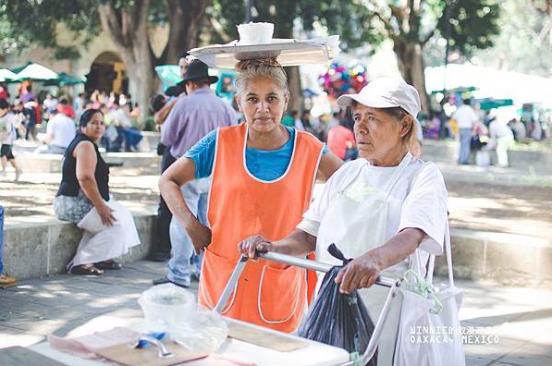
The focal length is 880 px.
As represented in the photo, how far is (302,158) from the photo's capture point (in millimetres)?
3816

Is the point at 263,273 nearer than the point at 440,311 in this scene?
No

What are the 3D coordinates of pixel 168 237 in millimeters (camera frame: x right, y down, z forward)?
(-1088, 549, 8899)

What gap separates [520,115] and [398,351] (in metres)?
45.7

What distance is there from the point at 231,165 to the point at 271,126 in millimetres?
241

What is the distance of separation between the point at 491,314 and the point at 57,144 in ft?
41.2

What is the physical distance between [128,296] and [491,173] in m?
15.3

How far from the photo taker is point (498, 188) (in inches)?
719

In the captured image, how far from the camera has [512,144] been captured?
87.6 ft

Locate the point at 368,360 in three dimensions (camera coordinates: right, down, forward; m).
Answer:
(0.30, 0.57, 2.82)

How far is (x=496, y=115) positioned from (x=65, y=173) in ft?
92.8

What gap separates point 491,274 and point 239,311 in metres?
5.04

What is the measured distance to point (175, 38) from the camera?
89.9 ft

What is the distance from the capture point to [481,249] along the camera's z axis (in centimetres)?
828

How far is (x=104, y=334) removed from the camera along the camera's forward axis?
264cm

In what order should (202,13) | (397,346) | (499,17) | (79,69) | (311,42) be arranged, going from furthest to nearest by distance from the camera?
(79,69) → (499,17) → (202,13) → (311,42) → (397,346)

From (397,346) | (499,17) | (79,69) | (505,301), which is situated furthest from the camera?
(79,69)

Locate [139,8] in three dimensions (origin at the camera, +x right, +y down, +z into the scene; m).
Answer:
(-4.28, -5.45, 27.44)

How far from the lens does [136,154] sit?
18.9 m

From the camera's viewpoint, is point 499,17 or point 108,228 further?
point 499,17

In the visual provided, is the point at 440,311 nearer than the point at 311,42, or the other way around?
the point at 440,311

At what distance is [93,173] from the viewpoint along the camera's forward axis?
7903mm

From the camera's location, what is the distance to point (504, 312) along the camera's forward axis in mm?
7054
